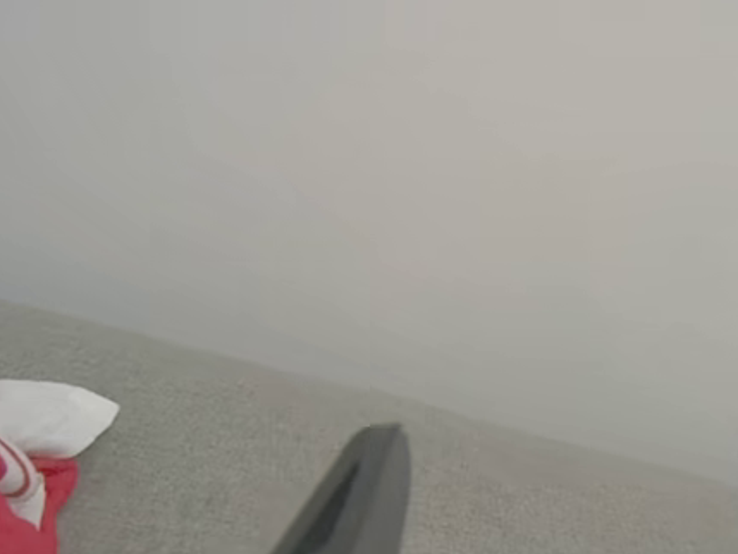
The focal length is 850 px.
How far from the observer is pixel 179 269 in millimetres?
640

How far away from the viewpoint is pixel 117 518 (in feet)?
1.031

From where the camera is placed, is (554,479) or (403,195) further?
(403,195)

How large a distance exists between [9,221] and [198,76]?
0.164 m

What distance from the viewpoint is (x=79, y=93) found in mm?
605

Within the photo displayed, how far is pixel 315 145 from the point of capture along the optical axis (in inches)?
23.86

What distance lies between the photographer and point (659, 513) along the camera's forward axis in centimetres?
35.7

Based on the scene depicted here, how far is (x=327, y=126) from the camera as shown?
60.0 cm

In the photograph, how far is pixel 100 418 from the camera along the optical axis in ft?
1.157

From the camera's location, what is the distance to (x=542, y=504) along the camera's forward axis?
350 millimetres

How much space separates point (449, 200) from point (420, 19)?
123 millimetres

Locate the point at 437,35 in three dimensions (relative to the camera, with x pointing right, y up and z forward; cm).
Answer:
(4.6, 16.0, 56.9)

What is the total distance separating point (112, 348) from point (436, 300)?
0.874 ft

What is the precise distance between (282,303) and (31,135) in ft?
0.629

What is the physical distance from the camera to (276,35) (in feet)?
1.900

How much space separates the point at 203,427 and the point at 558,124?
0.335 metres

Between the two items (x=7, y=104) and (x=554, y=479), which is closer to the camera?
(x=554, y=479)

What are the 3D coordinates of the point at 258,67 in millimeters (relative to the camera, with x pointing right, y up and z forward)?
(-68, 136, 589)

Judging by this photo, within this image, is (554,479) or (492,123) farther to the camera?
(492,123)

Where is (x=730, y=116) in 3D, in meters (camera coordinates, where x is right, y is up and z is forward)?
(0.255, 0.118, 0.569)

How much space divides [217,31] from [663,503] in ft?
1.329
